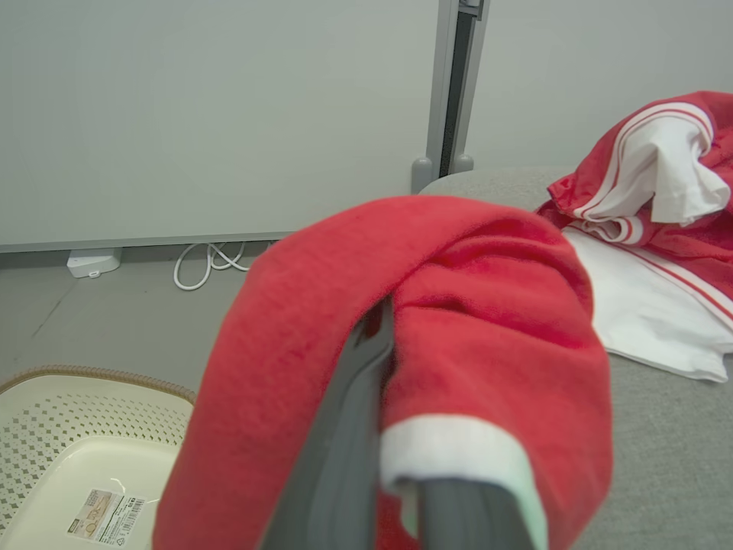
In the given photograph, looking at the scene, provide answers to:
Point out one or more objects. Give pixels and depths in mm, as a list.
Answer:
- paper label (107, 516): 484 mm

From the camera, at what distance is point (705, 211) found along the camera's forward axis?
0.200m

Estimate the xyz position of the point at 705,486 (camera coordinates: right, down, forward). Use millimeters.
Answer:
(169, 106, 164)

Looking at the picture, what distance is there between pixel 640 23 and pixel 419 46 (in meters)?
0.368

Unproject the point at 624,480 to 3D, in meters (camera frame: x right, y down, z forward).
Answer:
(0.130, 0.104, 0.174)

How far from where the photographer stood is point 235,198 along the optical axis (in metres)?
0.750

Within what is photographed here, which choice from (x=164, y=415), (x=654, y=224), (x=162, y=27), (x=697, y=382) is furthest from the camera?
(x=162, y=27)

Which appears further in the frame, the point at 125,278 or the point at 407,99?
the point at 125,278

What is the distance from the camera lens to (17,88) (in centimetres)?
59.9

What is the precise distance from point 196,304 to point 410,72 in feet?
1.945

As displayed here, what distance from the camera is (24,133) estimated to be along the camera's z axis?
2.123 feet

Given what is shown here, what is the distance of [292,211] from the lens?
2.550 ft

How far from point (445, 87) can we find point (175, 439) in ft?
2.229

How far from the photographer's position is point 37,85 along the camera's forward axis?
59.8cm

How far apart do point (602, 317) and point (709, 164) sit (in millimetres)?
125

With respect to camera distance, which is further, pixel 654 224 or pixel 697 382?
pixel 654 224

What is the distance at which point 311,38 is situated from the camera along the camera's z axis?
1.855 ft

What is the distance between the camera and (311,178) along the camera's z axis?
2.380 ft
